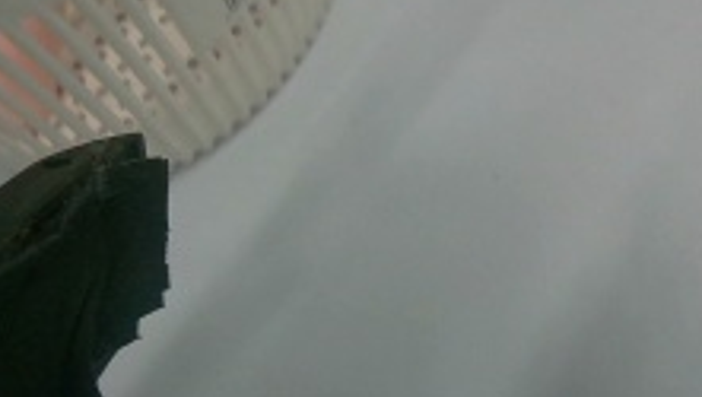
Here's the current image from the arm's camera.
* **pixel [655, 26] depth from viewpoint:** 8.4 in.
* **Euclidean distance pixel [468, 198] to pixel [77, 188]:** 5.7 in.
* **pixel [55, 376] observed depth:** 2.9 in.
* **pixel [687, 239] vs pixel [77, 188] farther:** Pixel [687, 239].
* **spatial distance pixel [55, 376] to pixel [655, 26]:** 8.1 in.
* **estimated 3D distance, pixel [687, 239] to pixel [39, 220]:** 6.6 in.
* **pixel [39, 220] distance to camera:** 2.8 in.
* **camera depth of pixel [290, 36]:** 8.9 in.
